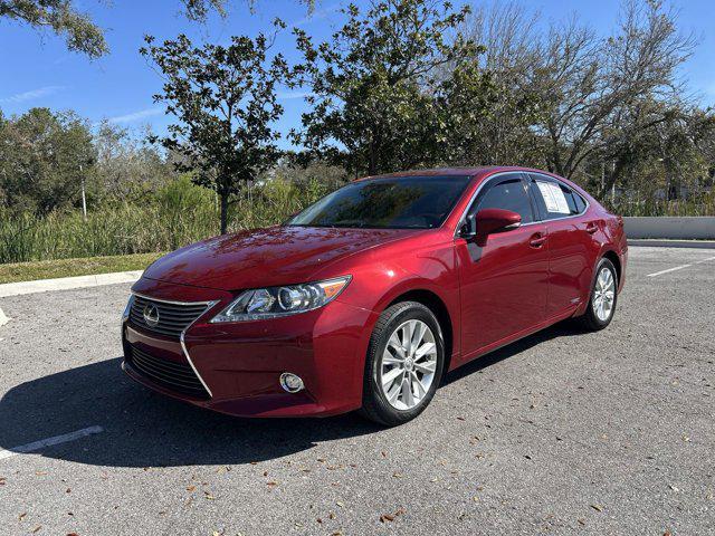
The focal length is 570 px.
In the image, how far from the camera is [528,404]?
378 centimetres

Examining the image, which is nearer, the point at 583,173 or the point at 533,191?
the point at 533,191

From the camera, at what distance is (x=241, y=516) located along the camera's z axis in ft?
8.27

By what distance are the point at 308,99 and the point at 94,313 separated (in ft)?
24.1

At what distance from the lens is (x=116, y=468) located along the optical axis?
2965 millimetres

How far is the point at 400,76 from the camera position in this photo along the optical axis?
41.1 ft

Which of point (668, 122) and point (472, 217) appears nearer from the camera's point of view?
point (472, 217)

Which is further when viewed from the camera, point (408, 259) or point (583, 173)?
point (583, 173)

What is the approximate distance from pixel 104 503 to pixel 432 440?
5.67ft

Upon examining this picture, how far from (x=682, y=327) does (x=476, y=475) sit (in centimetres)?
400

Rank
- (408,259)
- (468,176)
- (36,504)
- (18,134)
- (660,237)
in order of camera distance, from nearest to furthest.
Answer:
(36,504), (408,259), (468,176), (660,237), (18,134)

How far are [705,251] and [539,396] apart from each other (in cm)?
1299

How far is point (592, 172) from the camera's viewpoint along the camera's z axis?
27.0m

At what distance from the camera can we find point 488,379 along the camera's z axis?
14.0 ft

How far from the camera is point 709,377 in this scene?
4.24m

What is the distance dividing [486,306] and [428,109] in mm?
8801

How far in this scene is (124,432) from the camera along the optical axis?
340 centimetres

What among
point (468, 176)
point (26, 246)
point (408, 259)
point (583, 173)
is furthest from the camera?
point (583, 173)

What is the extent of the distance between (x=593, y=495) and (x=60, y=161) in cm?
4103

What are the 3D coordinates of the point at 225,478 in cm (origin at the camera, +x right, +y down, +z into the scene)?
(-67, 106, 286)

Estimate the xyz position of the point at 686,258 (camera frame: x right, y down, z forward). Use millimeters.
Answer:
(7285, -210, 12555)

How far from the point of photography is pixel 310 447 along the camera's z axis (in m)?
3.21

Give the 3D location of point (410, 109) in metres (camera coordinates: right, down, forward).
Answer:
(1.08, -3.22, 11.56)
